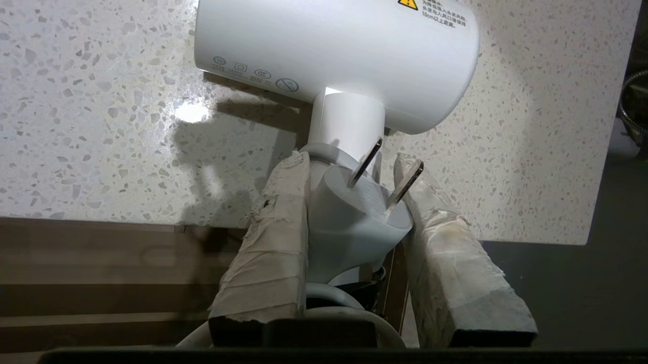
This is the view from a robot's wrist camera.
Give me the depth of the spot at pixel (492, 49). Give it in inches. Maybe 9.3 inches.
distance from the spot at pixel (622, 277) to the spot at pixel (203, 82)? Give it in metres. ~1.103 metres
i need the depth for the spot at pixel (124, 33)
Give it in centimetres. About 16.0 centimetres from the camera.
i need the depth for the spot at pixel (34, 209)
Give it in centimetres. Its depth is about 15.7 centimetres.
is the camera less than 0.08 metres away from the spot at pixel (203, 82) no
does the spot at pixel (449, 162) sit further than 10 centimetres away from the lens yes
